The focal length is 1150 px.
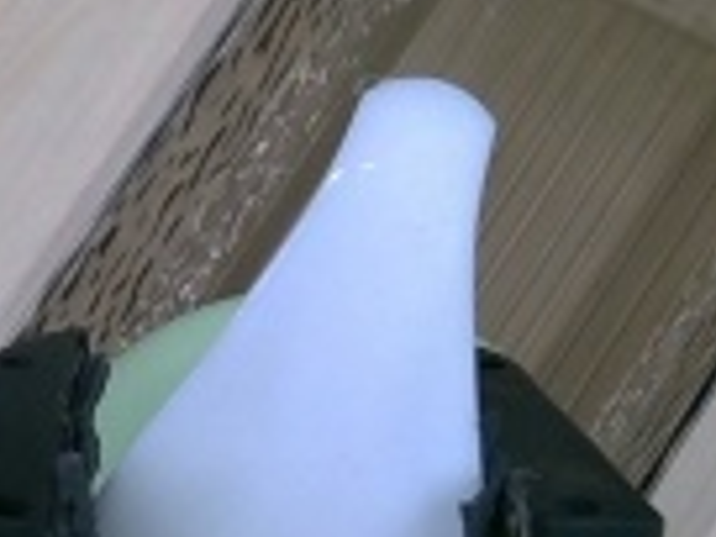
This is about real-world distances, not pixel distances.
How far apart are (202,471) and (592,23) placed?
1.081 feet

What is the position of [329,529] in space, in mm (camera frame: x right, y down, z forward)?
(-2, 20, 89)

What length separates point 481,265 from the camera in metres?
0.376

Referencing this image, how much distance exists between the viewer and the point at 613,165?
15.12 inches

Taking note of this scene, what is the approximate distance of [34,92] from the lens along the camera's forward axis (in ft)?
1.288

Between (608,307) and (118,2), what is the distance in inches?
7.61

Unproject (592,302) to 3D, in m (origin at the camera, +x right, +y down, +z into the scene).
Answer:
(0.070, 0.011, 0.373)

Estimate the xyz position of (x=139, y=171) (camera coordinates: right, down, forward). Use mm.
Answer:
(-59, -26, 306)

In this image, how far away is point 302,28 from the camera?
1.222ft

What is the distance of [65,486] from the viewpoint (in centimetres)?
8.2

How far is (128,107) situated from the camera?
1.283 feet

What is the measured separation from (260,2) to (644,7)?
13.7 centimetres

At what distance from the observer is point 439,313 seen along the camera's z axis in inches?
3.97

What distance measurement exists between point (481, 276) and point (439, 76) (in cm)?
6.8

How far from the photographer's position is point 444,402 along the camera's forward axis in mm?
96

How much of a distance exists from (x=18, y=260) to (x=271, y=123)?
3.79 inches

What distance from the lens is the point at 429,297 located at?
0.101 metres
